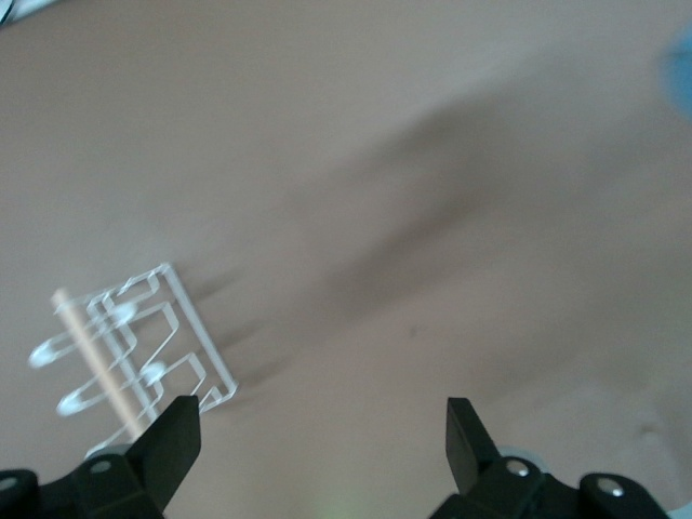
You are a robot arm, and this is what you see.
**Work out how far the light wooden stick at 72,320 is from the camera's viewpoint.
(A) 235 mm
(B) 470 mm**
(B)

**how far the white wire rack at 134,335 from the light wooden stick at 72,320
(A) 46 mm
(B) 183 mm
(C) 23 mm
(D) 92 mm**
(B)

